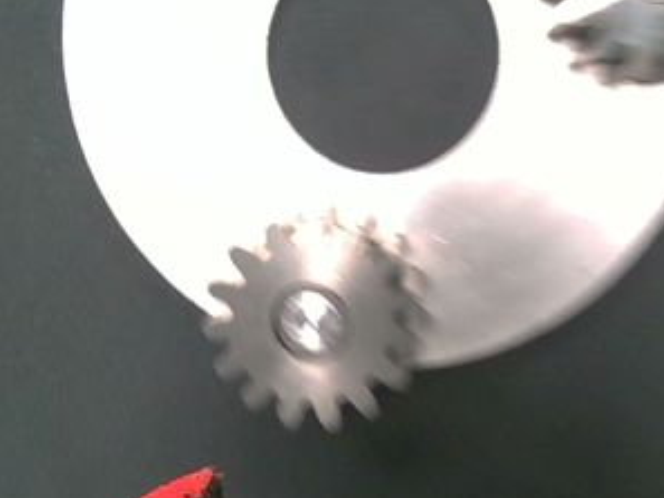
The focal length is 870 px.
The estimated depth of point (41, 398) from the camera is 20.4 centimeters.
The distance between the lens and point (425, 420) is 19.5 centimeters.
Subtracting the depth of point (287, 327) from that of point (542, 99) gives 2.4 centimeters.
